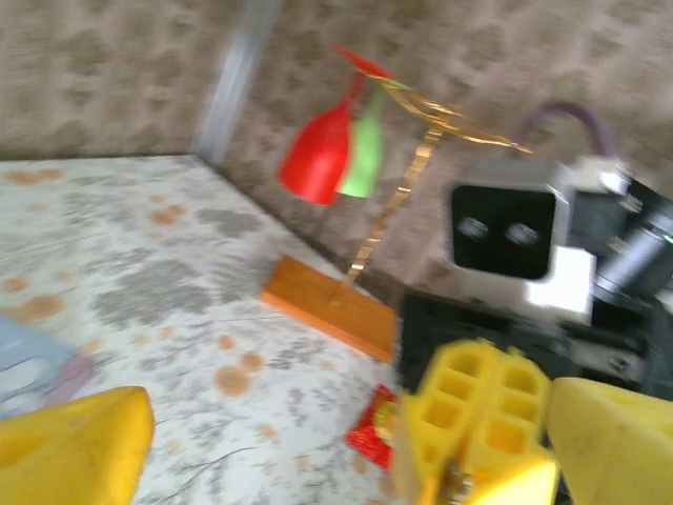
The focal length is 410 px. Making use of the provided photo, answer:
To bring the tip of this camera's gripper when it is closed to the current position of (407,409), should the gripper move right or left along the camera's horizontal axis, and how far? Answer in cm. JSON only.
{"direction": "right", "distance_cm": 2.0}

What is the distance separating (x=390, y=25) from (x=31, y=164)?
0.590 m

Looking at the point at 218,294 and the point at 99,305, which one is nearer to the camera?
the point at 99,305

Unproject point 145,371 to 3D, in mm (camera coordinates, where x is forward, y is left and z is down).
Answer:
(405, 194, 118)

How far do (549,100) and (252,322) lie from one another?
53.6cm

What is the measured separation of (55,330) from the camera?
0.393 m

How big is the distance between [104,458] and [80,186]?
62.8cm

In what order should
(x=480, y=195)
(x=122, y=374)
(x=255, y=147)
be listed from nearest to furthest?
(x=480, y=195) < (x=122, y=374) < (x=255, y=147)

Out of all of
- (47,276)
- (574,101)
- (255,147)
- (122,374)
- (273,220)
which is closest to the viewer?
(122,374)

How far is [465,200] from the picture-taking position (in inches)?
6.00

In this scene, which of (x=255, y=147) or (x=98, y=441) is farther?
(x=255, y=147)

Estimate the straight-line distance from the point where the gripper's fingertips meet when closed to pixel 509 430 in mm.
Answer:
62

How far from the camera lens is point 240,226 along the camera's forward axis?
71.7 centimetres

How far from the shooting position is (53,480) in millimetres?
65

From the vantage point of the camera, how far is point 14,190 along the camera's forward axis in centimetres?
52.1

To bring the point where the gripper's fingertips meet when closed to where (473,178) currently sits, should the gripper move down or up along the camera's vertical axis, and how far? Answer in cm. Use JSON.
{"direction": "up", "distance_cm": 6.2}

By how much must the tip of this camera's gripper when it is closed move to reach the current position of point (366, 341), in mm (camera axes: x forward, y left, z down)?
(497, -36, 93)

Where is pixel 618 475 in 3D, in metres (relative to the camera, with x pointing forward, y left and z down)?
(0.071, -0.048, 0.039)

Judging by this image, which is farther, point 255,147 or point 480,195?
point 255,147

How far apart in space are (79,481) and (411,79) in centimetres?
71.4

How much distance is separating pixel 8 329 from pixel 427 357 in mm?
306

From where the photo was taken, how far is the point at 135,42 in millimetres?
624

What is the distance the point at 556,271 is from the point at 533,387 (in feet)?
0.171

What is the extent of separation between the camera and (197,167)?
32.35 inches

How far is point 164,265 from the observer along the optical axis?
0.543m

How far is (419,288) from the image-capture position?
2.479ft

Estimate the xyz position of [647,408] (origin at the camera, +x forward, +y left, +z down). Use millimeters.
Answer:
(73, -56, 28)
